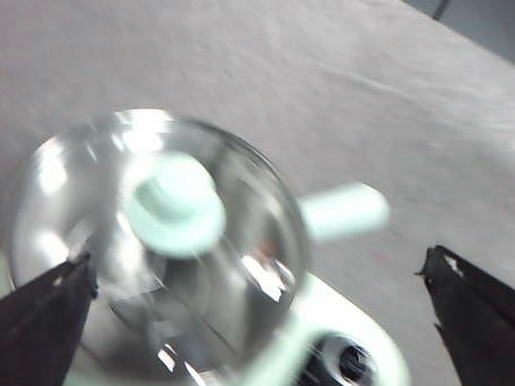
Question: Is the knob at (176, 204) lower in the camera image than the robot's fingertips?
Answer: no

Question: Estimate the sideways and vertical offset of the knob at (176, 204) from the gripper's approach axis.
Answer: 1.6 inches to the left; 1.7 inches down

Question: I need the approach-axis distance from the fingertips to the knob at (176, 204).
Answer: 4.4 inches

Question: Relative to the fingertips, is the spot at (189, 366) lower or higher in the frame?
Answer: lower

